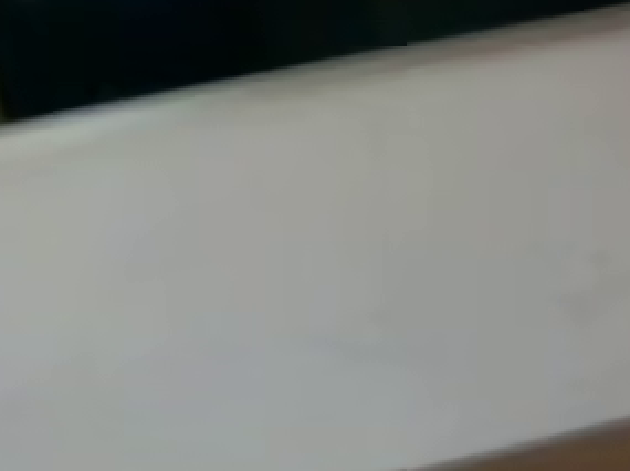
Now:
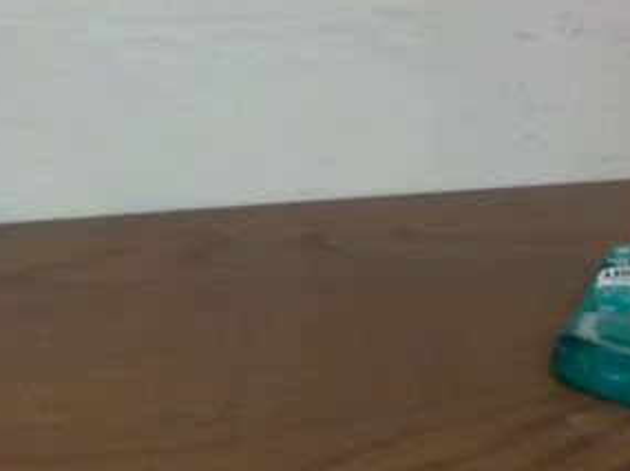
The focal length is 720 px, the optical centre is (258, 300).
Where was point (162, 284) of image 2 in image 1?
out of view
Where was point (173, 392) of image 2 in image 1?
out of view
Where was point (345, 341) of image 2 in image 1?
out of view
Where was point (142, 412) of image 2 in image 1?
out of view
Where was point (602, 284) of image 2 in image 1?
out of view
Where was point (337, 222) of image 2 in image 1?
out of view
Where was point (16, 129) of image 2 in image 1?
out of view
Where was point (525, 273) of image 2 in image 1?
out of view
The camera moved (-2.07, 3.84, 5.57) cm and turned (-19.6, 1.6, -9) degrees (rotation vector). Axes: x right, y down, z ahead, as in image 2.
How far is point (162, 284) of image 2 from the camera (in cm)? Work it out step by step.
In image 1: out of view, so can't triangulate
Depth by eye ≈ 49.5 cm
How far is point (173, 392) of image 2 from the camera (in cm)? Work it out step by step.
In image 1: out of view, so can't triangulate
Depth by eye ≈ 39.2 cm
